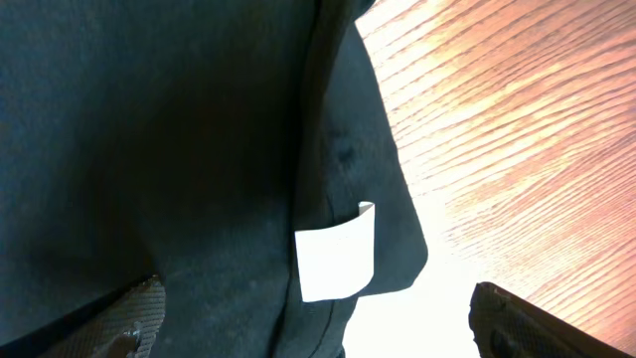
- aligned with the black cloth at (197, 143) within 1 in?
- No.
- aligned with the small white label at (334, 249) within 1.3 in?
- No.
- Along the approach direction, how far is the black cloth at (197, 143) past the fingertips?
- Approx. 83 mm.
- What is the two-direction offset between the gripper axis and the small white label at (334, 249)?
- 10 mm to the right and 48 mm down.
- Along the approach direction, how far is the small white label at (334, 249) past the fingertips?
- Approx. 82 mm.
